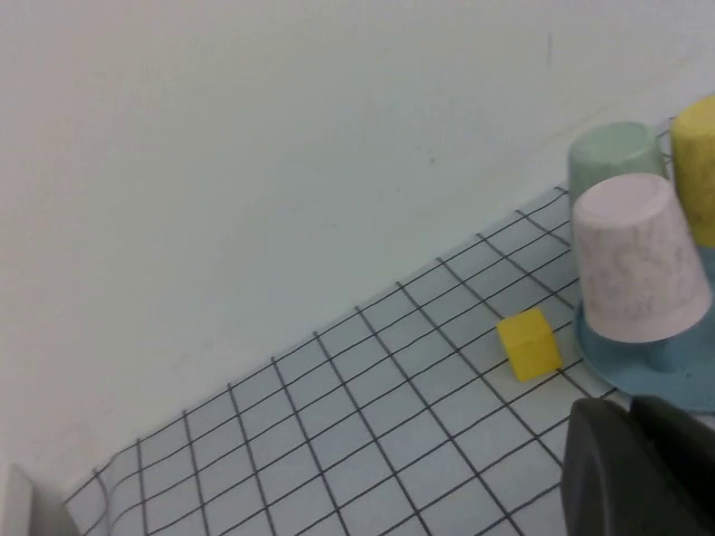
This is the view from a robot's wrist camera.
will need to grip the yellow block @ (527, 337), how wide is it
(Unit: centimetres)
3.9 centimetres
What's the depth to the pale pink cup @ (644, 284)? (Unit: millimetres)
434 millimetres
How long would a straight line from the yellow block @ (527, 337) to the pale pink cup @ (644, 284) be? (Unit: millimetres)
132 millimetres
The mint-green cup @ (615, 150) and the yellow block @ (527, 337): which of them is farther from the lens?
the yellow block
